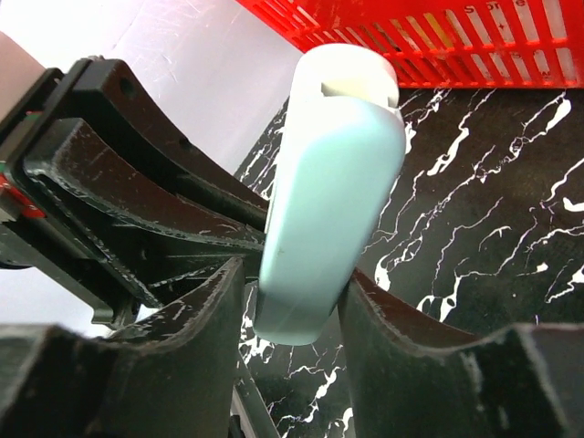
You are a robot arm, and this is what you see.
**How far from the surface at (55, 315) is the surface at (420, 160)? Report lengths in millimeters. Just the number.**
622

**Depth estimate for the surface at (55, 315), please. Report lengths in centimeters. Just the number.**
59.6

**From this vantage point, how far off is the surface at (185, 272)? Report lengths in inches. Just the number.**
6.3

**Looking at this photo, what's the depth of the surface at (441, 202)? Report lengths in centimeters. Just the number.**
31.0

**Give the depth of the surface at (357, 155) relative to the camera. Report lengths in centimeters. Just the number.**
8.2

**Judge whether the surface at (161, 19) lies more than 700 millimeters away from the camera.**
no

